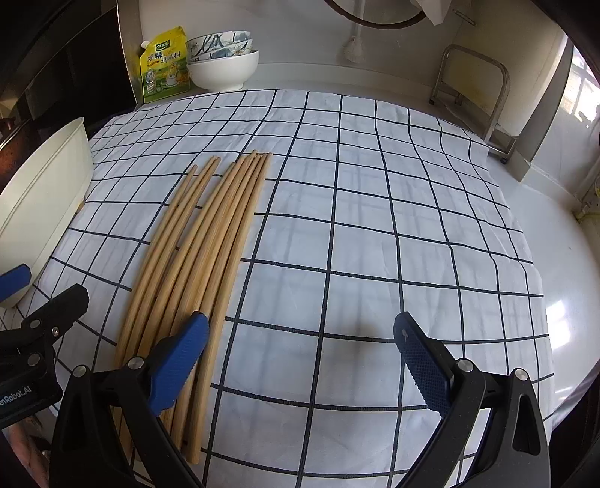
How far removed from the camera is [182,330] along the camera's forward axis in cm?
8.6

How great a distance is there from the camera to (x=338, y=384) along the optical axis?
0.339ft

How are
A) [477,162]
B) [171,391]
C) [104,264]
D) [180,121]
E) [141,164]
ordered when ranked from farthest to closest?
1. [180,121]
2. [477,162]
3. [141,164]
4. [104,264]
5. [171,391]

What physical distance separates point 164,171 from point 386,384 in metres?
0.256

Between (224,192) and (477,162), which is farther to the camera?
(477,162)

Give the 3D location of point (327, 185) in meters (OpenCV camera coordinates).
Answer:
(0.022, -0.058, 0.182)

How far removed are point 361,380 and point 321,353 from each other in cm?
2.6

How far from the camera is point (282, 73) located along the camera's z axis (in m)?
0.370

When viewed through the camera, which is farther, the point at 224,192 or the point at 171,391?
the point at 224,192

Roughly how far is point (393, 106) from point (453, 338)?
0.291m

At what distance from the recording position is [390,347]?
11.4 cm

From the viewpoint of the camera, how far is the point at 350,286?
134 millimetres

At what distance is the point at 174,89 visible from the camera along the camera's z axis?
34.9cm

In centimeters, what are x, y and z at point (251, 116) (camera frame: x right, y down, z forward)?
(-6.5, -18.0, 25.4)

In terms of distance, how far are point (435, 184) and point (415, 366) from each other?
18.5 cm

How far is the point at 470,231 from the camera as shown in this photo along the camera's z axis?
16.2 centimetres

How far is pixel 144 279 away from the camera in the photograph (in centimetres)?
12.2
